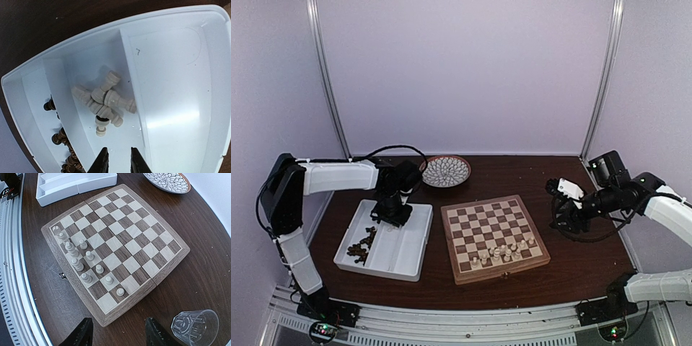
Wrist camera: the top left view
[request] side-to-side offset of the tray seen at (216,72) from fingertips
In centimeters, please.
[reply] right: 8.9 centimeters
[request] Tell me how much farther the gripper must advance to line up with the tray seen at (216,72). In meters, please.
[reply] about 0.023 meters
